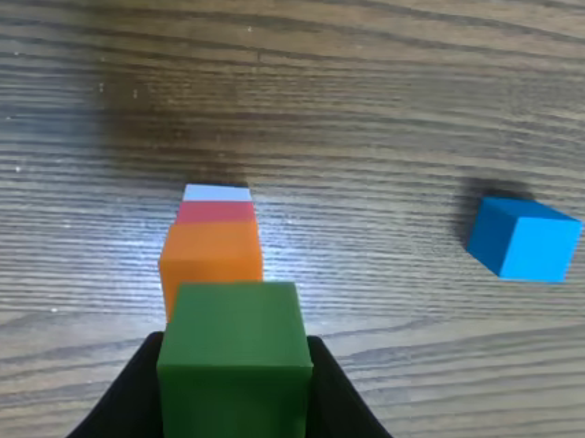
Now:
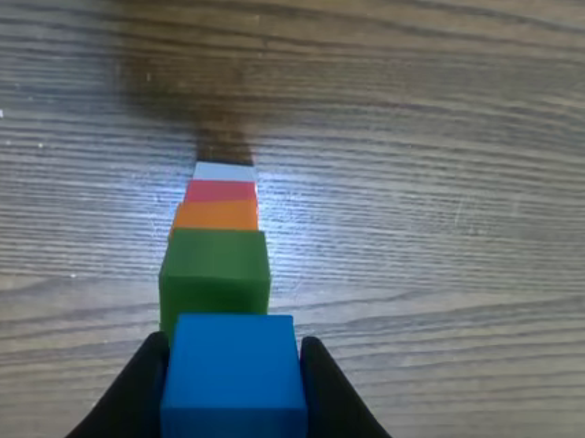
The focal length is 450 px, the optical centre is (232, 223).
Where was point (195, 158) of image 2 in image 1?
[185, 180]
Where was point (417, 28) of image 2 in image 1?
[418, 39]
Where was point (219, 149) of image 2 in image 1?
[212, 171]
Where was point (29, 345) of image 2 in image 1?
[5, 388]
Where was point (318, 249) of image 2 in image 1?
[319, 276]
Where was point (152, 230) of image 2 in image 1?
[140, 259]
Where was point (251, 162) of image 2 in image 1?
[245, 183]
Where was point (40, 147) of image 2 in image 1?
[17, 170]
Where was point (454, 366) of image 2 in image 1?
[467, 399]
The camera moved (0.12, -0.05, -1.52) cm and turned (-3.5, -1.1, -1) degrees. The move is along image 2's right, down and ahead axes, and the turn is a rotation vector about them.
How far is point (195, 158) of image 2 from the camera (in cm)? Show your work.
In image 1: (185, 180)
Lens distortion: small
Corrected for the turn = (185, 180) rotated by (3.5, 1.1, 1) degrees = (194, 151)
Shift in y = 151 - 158 = -7 px, too small to triangulate
Depth ≈ 19.9 cm
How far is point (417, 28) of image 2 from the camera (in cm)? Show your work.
In image 1: (418, 39)
Lens distortion: small
Corrected for the turn = (418, 39) rotated by (3.5, 1.1, 1) degrees = (437, 8)
Shift in x = 437 - 417 = 20 px
Pixels from centre = 437 - 232 = 205 px
Depth = (focal length * move right - pixels from centre * move ahead) / shift = (450 * 0.12 - 205 * (-1.52)) / 20 = (54 - (-311.6)) / 20 = 365.6 / 20 = 18.3 cm
